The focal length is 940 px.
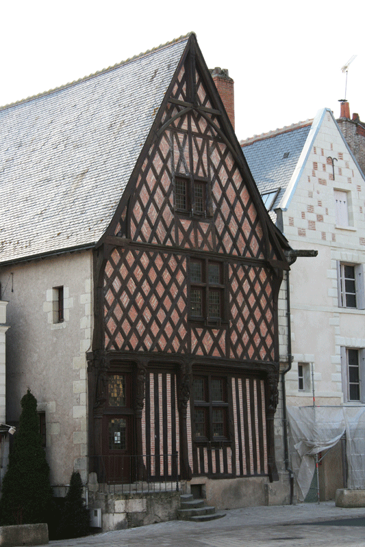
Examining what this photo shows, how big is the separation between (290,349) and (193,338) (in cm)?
365

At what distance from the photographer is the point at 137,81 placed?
25.1m

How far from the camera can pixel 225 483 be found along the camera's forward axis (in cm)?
2309

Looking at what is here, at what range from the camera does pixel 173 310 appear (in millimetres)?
22719

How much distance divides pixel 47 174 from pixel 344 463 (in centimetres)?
1141

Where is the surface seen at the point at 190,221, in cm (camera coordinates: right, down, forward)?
(21, -130, 2350)

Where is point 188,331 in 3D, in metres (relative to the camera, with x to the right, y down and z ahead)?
(0.15, 1.42, 22.94)

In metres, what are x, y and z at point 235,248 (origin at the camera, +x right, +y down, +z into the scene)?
(1.39, -0.65, 24.41)

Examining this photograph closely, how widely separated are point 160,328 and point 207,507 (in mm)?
4311

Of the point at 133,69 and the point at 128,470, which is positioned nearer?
the point at 128,470

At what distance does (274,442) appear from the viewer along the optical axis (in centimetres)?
2472

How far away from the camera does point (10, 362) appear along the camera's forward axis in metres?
23.9

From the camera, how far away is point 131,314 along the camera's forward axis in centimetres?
2189

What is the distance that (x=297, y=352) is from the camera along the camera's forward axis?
84.9ft

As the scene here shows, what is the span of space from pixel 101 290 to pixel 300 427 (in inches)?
286

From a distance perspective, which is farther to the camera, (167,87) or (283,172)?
(283,172)

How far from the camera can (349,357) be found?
1079 inches

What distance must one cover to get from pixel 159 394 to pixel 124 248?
3571 mm

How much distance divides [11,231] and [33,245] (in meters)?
1.66

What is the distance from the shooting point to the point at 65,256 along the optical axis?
22.5m
